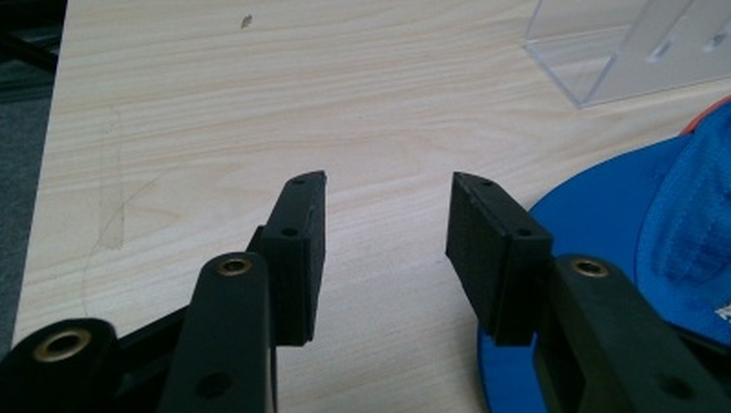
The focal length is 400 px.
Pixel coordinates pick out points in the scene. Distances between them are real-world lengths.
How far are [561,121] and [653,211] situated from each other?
0.271 ft

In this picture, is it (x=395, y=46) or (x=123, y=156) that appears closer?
(x=123, y=156)

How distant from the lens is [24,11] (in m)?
1.156

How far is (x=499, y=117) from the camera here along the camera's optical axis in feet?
0.725

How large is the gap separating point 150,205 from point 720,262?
23.2 centimetres

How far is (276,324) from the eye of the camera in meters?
0.083

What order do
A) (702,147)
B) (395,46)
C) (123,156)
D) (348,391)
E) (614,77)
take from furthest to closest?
(395,46) → (614,77) → (123,156) → (702,147) → (348,391)

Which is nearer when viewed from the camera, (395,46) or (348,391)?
(348,391)

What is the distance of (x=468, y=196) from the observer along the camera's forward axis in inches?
3.85

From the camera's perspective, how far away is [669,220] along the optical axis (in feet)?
0.506

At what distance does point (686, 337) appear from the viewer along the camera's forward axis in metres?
0.064

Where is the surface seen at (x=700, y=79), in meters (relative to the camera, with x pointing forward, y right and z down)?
(0.243, 0.205, -0.078)

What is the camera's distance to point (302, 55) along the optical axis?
0.243 m

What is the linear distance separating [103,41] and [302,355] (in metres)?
0.231

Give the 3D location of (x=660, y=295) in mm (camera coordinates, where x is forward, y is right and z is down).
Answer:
(153, 114, 34)

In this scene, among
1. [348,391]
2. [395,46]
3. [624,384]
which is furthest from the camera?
[395,46]

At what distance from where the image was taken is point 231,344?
2.21 inches

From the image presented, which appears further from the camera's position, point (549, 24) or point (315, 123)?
point (549, 24)

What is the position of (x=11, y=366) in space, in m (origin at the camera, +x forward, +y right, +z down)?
(0.053, -0.048, 0.022)

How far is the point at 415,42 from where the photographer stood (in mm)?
257

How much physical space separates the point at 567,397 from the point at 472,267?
35mm

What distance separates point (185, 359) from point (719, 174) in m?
0.193

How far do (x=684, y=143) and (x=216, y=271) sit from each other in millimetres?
183
